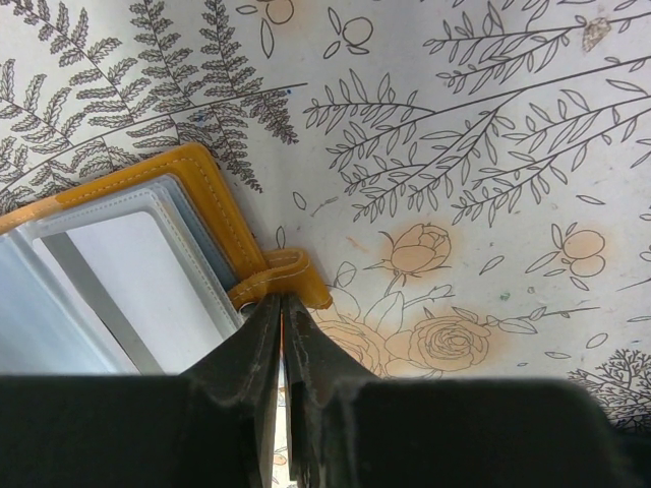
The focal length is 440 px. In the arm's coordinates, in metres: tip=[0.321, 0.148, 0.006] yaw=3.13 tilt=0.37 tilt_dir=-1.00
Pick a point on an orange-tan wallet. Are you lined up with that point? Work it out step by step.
Orange-tan wallet: pixel (271, 271)
Spot straight below the gripper: (284, 292)
Offset right in the image ≈ -0.002 m
Offset up in the image ≈ 0.013 m
Image right, in the arm's axes = (cos(yaw), sin(yaw)) = (cos(3.13), sin(3.13)) = (-1.000, 0.012)
Image up, in the arm's axes = (-sin(yaw), cos(yaw)) = (-0.012, -1.000)
Move = offset right * image right + offset up * image up = -0.002 * (-1.000, 0.012) + 0.013 * (-0.012, -1.000) = (0.002, -0.013) m
Target = tip + move = (0.321, 0.148) + (0.002, -0.013) = (0.323, 0.135) m
Length of the move = sqrt(0.002^2 + (-0.013)^2) = 0.013 m
Lined up (within 0.02 m)? 0.013 < 0.02, so yes
